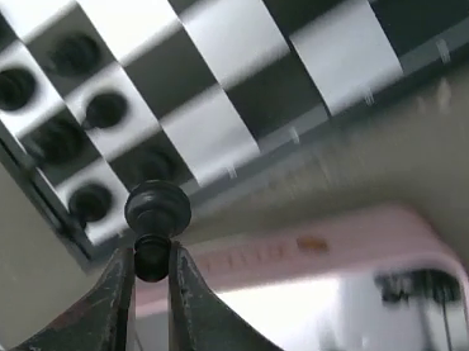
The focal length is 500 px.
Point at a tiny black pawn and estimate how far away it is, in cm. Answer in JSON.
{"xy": [75, 55], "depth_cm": 23.8}
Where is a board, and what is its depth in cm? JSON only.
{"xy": [252, 15], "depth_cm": 22.1}
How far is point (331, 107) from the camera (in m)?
0.231
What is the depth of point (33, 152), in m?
0.247
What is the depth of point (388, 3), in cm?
21.1
